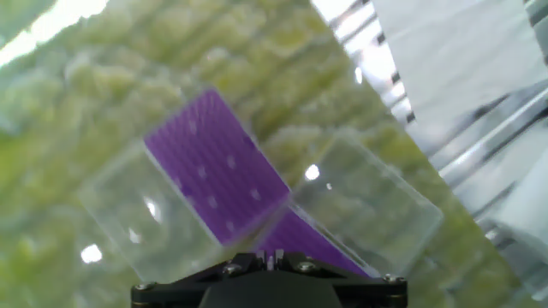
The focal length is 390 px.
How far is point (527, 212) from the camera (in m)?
0.351
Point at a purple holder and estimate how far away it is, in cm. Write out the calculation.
Location: (214, 162)
Edge pixels: (177, 113), (260, 222)
Size in the image = sqrt((260 - 177)**2 + (222 - 113)**2) = 137 px
Actual size ~ 12.3 cm
Depth = focal length * actual size / size in the image = 390 * 12.3 / 137 = 35.0 cm
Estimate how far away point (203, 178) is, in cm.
34.9
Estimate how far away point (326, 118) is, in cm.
39.1
